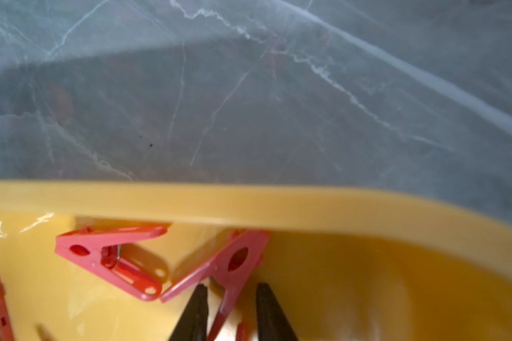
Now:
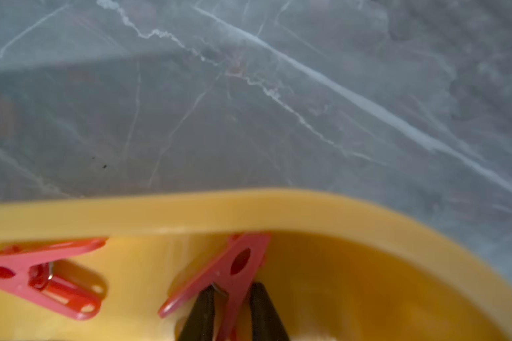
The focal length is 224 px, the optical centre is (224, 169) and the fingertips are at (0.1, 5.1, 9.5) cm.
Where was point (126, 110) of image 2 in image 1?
[171, 92]
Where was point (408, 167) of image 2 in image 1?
[482, 153]
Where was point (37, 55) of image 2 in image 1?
[93, 40]
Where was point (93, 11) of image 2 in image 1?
out of view
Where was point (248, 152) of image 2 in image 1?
[292, 134]
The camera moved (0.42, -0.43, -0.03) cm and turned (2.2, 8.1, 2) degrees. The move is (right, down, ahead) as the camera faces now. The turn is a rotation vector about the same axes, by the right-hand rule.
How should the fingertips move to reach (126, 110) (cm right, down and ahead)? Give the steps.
Match in image 1: (171, 92)
Lens distortion: small
With the camera's turn undone = (171, 92) rotated by (-2.2, -8.1, -2) degrees = (134, 101)
Shift in y = 101 - 110 = -9 px, too small to triangulate
Estimated depth ≈ 10.6 cm
Right of the camera ≈ -4.7 cm
Down from the camera ≈ -2.6 cm
From the fingertips = (right, down, depth) - fingertips = (-4.7, -2.6, 10.6) - (0.1, 5.1, 9.5) = (-4.8, -7.7, 1.1) cm
Between the fingers? no
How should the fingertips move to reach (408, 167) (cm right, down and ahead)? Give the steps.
Match in image 1: (482, 153)
Lens distortion: small, but non-square pixels can throw off triangulation
Estimated depth ≈ 9.7 cm
Right of the camera = (x - centre x) × depth / focal length = (408 - 224) × 9.7 / 224 = 8.0 cm
Down from the camera = (y - centre y) × depth / focal length = (167 - 169) × 9.7 / 224 = -0.1 cm
From the fingertips = (right, down, depth) - fingertips = (8.0, -0.1, 9.7) - (0.1, 5.1, 9.5) = (7.9, -5.2, 0.2) cm
Between the fingers? no
